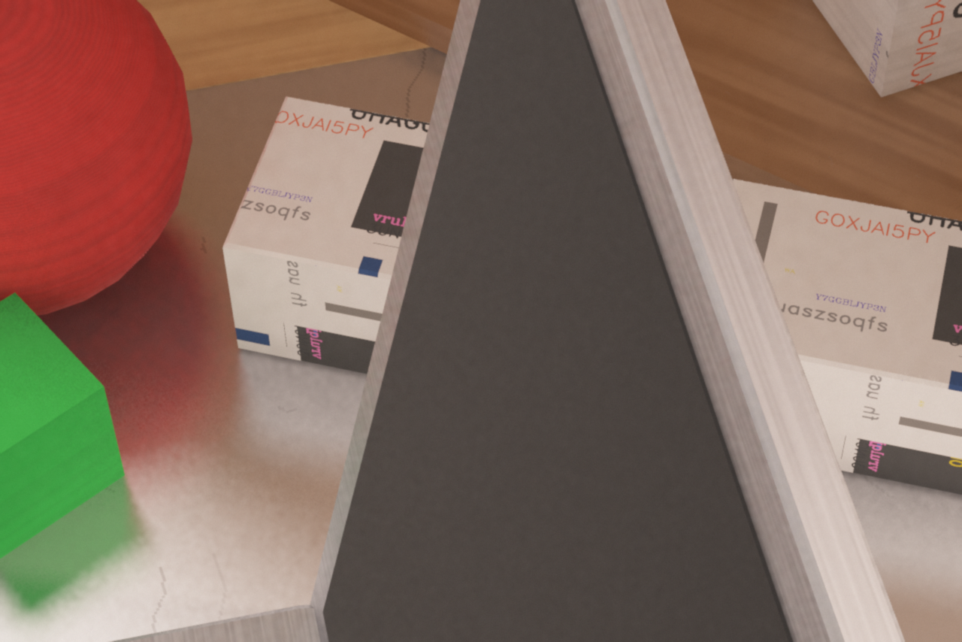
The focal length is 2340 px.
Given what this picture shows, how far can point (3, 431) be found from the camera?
0.48 metres

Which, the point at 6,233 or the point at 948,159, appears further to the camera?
the point at 948,159

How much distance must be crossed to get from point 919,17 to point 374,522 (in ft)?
0.67

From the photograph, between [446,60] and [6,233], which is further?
[6,233]

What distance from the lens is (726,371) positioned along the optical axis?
25.9cm

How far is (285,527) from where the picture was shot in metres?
0.50

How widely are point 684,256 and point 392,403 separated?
0.14 metres

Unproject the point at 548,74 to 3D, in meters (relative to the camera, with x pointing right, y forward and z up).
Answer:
(0.009, 0.313, 0.033)

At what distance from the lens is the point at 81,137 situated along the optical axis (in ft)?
1.60

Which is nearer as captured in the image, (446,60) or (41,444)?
(446,60)

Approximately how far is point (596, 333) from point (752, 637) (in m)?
0.06

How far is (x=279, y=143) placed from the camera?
52.0cm

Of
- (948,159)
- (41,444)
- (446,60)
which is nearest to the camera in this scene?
(446,60)

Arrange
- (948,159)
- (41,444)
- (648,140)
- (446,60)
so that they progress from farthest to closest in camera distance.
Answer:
(948,159)
(41,444)
(446,60)
(648,140)

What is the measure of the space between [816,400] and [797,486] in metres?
0.25

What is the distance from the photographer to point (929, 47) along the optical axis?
55.5 centimetres

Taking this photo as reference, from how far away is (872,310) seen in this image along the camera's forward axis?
489mm

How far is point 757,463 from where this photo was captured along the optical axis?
25.2 cm

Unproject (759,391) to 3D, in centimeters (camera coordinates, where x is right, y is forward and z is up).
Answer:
(3.0, 25.4, -0.8)

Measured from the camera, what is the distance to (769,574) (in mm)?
250

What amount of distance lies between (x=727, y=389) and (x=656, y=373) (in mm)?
21

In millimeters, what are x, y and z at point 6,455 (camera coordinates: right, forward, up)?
(-97, 477, -28)

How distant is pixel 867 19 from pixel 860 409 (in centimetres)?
11.2
